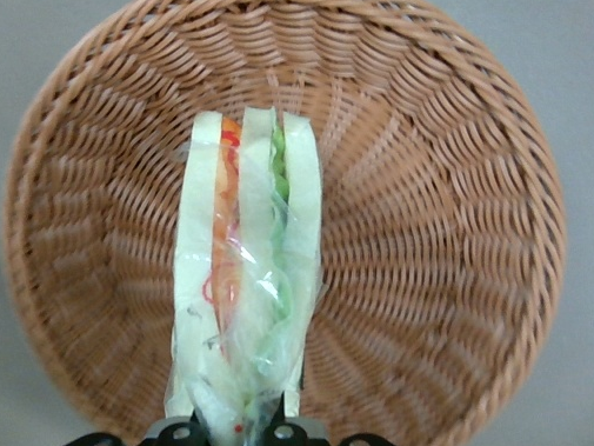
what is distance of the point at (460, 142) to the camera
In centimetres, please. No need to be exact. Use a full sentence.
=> The distance from the camera to the point at (460, 142) is 24 centimetres.
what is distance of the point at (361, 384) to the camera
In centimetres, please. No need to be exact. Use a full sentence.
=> The distance from the camera to the point at (361, 384) is 30 centimetres.
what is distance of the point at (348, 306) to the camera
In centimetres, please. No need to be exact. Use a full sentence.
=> The distance from the camera to the point at (348, 306) is 29 centimetres.
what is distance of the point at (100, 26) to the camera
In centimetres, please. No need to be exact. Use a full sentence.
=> The distance from the camera to the point at (100, 26) is 21 centimetres.
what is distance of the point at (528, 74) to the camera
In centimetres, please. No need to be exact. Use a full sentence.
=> The distance from the camera to the point at (528, 74) is 26 centimetres.
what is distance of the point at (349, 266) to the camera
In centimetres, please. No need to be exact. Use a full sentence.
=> The distance from the camera to the point at (349, 266) is 28 centimetres.
